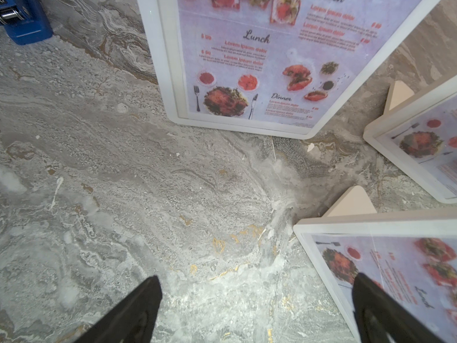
how to center the jaws on the blue stapler at pixel (23, 30)? left or right, up or down, how much
=> left 210 mm and up 115 mm
Is the white plastic menu holder at pixel (274, 54) located at the right of the gripper, in this picture? Write 1 for yes and 0 for no.
=> 1
Vertically, in the gripper's view, how far is the white plastic menu holder at pixel (274, 54) from the jaws' center line?
=> up 94 mm
Quick one: depth of the blue stapler at pixel (23, 30)?
=> about 178 mm
How far is the white plastic menu holder at pixel (274, 54) from where the picture was taken?
=> about 139 mm
